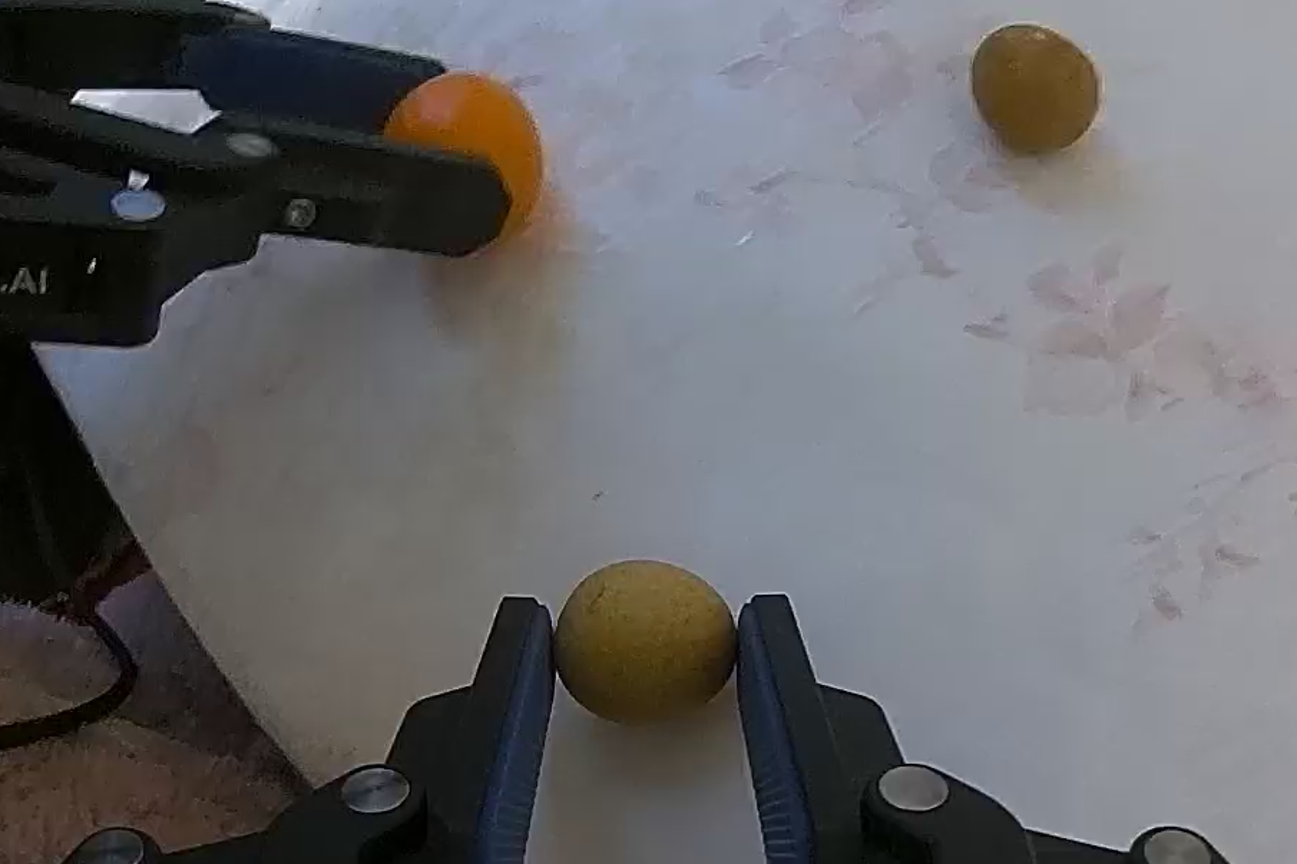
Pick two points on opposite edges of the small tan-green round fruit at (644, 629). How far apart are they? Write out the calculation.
Physical span ≈ 2.2 cm
Opposite edges: (644, 560), (644, 721)
Apparent span = 721 − 560 = 161 px
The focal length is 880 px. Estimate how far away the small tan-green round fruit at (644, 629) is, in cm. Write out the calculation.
Distance = focal length × physical span ÷ apparent span = 880 × 2.2 ÷ 161 = 12.0 cm
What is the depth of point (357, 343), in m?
0.177
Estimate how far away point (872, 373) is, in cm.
14.5
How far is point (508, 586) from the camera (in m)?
0.147
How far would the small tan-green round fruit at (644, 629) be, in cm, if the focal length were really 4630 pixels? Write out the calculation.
Distance = focal length × physical span ÷ apparent span = 4630 × 2.2 ÷ 161 = 63.3 cm
